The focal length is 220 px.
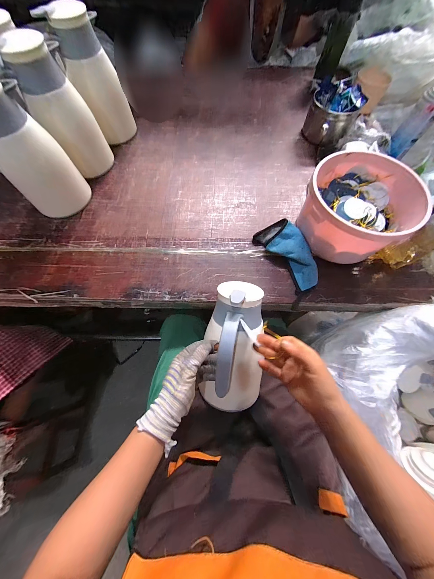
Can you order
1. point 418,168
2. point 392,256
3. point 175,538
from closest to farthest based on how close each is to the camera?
point 175,538
point 392,256
point 418,168

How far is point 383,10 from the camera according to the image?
954 mm

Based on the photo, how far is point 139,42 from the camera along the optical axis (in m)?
1.40

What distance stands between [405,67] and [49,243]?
120.6 cm

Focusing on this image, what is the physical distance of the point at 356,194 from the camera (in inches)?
19.35

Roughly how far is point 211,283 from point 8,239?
1.675ft

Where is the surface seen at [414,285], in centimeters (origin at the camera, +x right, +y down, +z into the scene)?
(44.1, -0.8, 48.1)

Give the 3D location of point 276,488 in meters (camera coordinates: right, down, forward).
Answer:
(0.093, 0.310, 0.336)

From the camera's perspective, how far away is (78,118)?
0.51 meters

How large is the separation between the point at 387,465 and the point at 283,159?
28.82 inches

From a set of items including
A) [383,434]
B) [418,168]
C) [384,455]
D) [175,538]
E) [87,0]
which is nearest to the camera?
[175,538]

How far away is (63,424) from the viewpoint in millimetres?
865

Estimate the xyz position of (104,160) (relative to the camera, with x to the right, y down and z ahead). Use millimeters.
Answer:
(-316, -361, 603)

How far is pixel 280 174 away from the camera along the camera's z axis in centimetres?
62.9

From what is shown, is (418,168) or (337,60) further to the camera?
(418,168)

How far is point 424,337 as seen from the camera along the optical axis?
41.0 centimetres

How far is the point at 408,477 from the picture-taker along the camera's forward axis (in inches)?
11.18

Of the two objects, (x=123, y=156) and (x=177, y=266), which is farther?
(x=123, y=156)

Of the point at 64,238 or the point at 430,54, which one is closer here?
the point at 64,238

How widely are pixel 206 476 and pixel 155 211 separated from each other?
57.0cm

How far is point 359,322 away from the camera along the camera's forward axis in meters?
0.50

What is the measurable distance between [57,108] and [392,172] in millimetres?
739

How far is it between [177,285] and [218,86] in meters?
0.86
